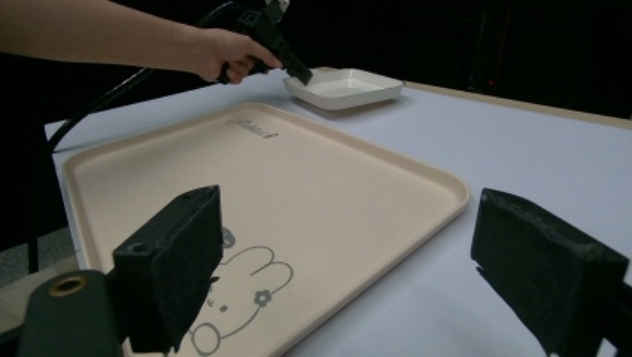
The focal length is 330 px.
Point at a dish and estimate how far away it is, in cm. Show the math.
Location: (346, 87)
Endpoints: (286, 88), (401, 88)
Size in the image = 401 − 286 = 115 px
Physical size ≈ 17.9 cm
Distance from the camera = focal length × physical size ÷ size in the image = 330 × 17.9 ÷ 115 = 51.4 cm
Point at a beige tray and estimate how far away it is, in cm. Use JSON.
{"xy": [312, 185], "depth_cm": 30.6}
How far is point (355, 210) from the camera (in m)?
0.27
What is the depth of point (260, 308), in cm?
19.4
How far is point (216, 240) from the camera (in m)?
0.09
